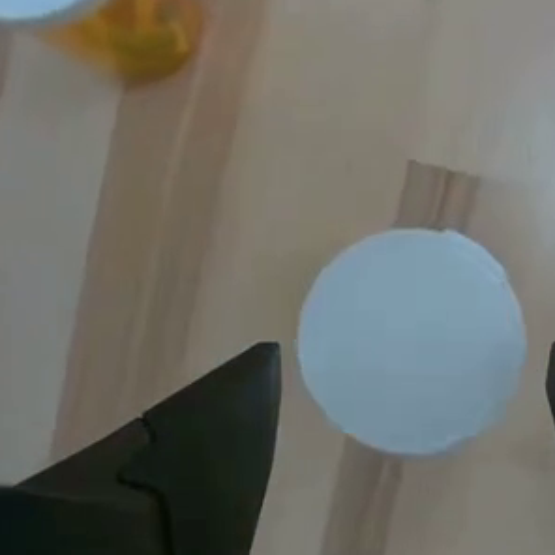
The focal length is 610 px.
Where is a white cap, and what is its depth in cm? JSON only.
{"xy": [413, 338], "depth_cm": 12.0}
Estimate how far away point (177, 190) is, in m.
0.183
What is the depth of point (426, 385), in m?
0.120
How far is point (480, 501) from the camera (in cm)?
18.6
